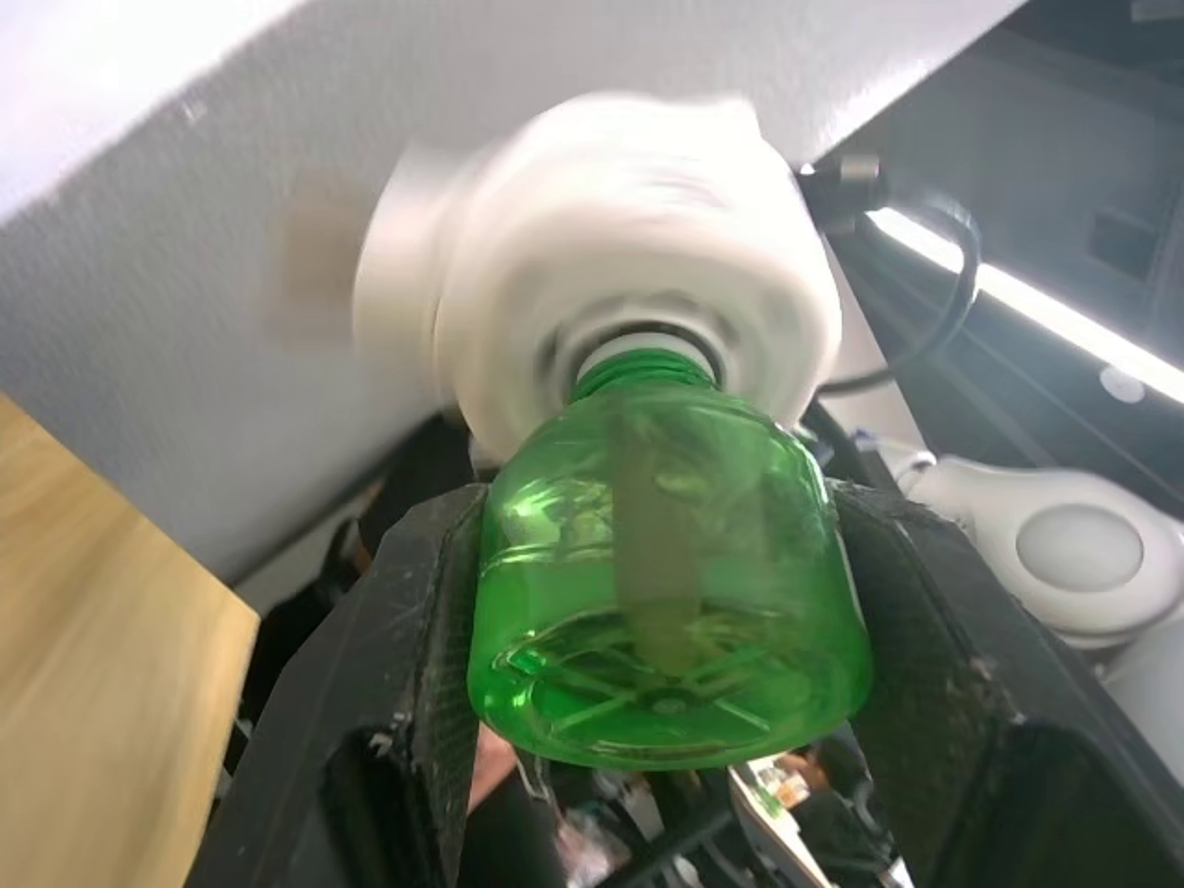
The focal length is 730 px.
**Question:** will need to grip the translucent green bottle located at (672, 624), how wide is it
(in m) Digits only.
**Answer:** 0.039

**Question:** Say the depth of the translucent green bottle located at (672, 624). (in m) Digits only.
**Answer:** 0.070

